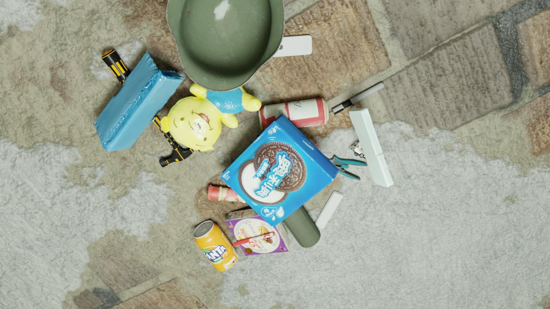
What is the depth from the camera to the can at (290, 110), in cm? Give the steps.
Edges: (259, 120), (328, 110)
Real span across the view ≈ 17.4 cm
Span in the image = √((328 − 259)² + (120 − 110)²) = 70 px
Focal length ≈ 390 px
Depth = focal length × real span / span in the image = 390 × 17.4 / 70 = 96.9 cm
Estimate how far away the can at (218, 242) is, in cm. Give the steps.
Edges: (198, 224), (231, 266)
Real span across the view ≈ 15.6 cm
Span in the image = √((231 − 198)² + (266 − 224)²) = 53 px
Depth = focal length × real span / span in the image = 390 × 15.6 / 53 = 114.8 cm
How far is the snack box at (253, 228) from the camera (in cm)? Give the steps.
Edges: (230, 231), (286, 231)
Real span across the view ≈ 16.0 cm
Span in the image = 286 − 230 = 56 px
Depth = focal length × real span / span in the image = 390 × 16.0 / 56 = 111.4 cm
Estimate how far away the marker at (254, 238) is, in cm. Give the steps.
Edges: (232, 244), (275, 233)
Real span across the view ≈ 12.3 cm
Span in the image = √((275 − 232)² + (244 − 233)²) = 44 px
Depth = focal length × real span / span in the image = 390 × 12.3 / 44 = 109.0 cm
